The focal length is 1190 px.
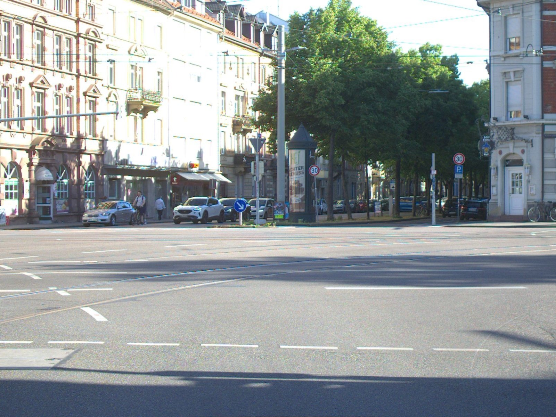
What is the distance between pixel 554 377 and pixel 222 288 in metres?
7.86

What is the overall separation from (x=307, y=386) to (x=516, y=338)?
3.71m

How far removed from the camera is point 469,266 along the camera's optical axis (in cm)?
2162

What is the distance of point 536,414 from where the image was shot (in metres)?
8.02

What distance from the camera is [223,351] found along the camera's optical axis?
1048 centimetres

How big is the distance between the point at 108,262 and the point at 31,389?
14.2m

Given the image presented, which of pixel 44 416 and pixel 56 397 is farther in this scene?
pixel 56 397

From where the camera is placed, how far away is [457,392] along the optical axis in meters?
8.78

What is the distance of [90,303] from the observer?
1461 centimetres

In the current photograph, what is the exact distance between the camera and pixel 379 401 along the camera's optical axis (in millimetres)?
8370

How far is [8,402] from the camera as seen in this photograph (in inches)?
315

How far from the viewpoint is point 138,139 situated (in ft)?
262

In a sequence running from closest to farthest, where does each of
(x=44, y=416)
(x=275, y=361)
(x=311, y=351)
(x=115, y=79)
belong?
(x=44, y=416)
(x=275, y=361)
(x=311, y=351)
(x=115, y=79)

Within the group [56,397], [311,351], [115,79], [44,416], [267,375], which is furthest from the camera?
[115,79]

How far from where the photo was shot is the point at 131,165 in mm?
76752

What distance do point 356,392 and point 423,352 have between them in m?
2.13

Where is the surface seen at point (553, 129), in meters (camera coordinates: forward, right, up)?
(57.41, 13.29, 3.78)

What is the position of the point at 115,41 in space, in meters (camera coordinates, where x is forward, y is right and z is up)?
(76.81, -10.50, 10.73)

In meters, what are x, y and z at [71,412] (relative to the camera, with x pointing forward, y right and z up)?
(7.77, -1.35, -1.32)

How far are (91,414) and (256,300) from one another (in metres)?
7.55

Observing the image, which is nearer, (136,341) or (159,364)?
(159,364)

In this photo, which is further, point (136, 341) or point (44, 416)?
point (136, 341)

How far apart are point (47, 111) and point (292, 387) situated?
61572 millimetres
